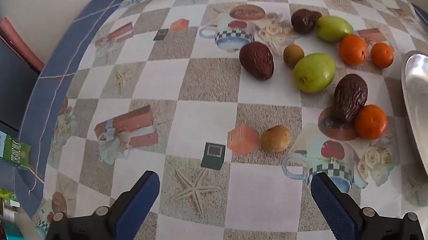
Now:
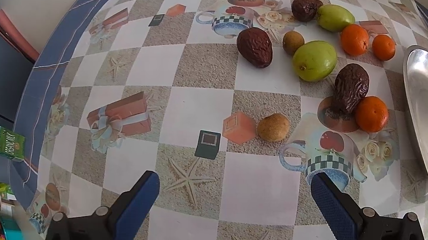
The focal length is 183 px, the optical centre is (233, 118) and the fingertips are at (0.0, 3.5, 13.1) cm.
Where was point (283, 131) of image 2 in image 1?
[285, 142]
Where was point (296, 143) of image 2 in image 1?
[297, 152]
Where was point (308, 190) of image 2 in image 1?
[310, 197]
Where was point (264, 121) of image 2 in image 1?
[267, 133]
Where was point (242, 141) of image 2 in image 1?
[246, 152]
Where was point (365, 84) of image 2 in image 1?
[364, 93]
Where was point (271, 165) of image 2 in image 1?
[274, 174]
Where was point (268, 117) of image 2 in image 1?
[271, 128]
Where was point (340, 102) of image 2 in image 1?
[339, 112]
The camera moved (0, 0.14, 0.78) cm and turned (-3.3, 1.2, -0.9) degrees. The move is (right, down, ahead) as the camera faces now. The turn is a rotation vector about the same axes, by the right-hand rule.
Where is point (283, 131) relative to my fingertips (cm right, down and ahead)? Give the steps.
Same point in image 1: (285, 142)
Lens distortion: small
With the camera's turn undone = (285, 142) rotated by (3.3, -1.2, 0.9) degrees = (280, 132)
Parallax in x = 280 - 283 = -3 px, too small to triangulate
Depth by eye: about 14.4 cm
Right of the camera = (x - centre x) * depth / focal length = (283 - 233) * 14.4 / 183 = 3.9 cm
Down from the camera = (y - centre y) * depth / focal length = (131 - 118) * 14.4 / 183 = 1.0 cm
From the fingertips = (right, down, depth) - fingertips = (3.9, 1.0, 14.4) - (0.0, 3.5, 13.1) = (3.9, -2.5, 1.3) cm
Between the fingers? no
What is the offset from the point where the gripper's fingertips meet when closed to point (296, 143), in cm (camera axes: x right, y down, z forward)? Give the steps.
Same point in image 1: (297, 152)
Lens distortion: small
With the camera's turn undone = (297, 152) rotated by (3.3, -1.2, 0.9) degrees = (292, 142)
Parallax in x = 292 - 296 = -4 px, too small to triangulate
Depth by eye: about 15.8 cm
Right of the camera: about 5.7 cm
Down from the camera: about 2.2 cm
From the fingertips = (right, down, depth) - fingertips = (5.7, 2.2, 15.8) - (0.0, 3.5, 13.1) = (5.7, -1.3, 2.7) cm
Between the fingers? no
